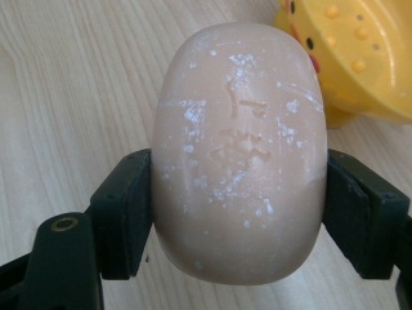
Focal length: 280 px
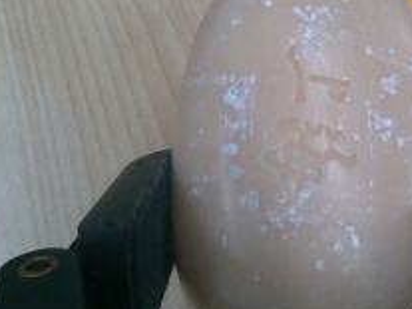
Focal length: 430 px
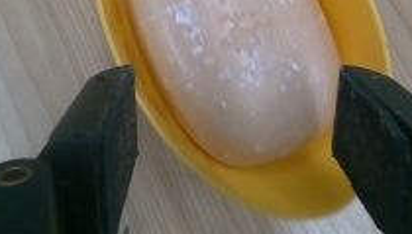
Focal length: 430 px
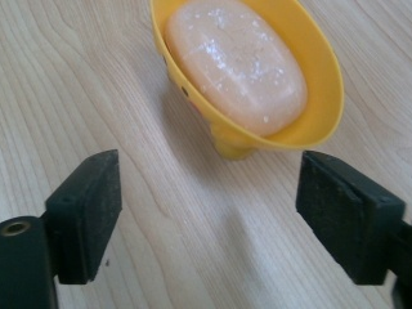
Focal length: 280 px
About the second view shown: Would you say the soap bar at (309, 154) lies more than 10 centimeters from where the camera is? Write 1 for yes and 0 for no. 0
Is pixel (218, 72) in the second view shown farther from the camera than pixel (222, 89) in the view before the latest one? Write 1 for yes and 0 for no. 0
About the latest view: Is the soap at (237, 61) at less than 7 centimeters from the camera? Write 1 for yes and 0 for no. 0
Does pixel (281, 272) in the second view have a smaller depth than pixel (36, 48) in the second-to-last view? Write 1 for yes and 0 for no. 1
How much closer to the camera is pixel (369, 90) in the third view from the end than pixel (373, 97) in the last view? 12.6 centimeters.
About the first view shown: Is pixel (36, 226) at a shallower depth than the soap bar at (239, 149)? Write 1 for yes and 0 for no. 0
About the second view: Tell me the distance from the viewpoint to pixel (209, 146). 7.7 centimeters.
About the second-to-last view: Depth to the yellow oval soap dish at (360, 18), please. 12.4 centimeters.
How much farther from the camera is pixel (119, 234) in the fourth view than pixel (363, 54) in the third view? 3.6 centimeters.
